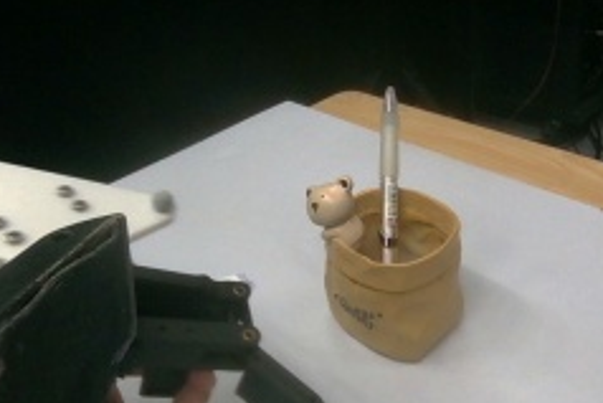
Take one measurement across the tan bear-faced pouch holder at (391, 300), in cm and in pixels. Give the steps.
Actual size ≈ 7.6 cm
Edges: (325, 277), (456, 273)
Apparent size = √((456 − 325)² + (277 − 273)²) = 131 px
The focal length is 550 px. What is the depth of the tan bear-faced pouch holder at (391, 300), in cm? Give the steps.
Distance from the camera = focal length × actual size ÷ apparent size = 550 × 7.6 ÷ 131 = 31.9 cm
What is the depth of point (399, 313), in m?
0.30
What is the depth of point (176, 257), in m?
0.44
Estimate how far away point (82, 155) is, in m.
0.95
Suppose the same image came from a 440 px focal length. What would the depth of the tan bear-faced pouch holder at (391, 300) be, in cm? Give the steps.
Distance from the camera = focal length × actual size ÷ apparent size = 440 × 7.6 ÷ 131 = 25.5 cm
